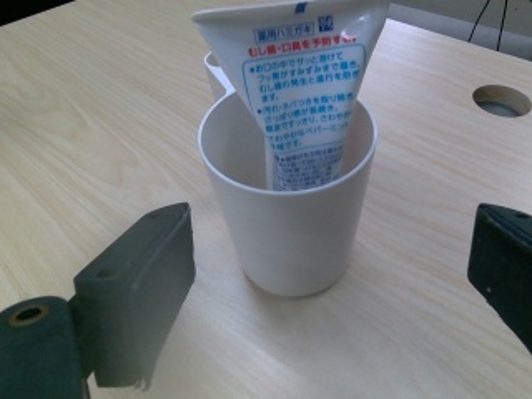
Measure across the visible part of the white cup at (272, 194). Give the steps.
Physical size: about 6.6 cm
Endpoints: (212, 188), (363, 204)
Apparent size = sqrt((363 - 212)^2 + (204 - 188)^2) = 152 px
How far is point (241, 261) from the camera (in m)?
0.201
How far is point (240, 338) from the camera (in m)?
0.194
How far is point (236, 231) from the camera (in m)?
0.168
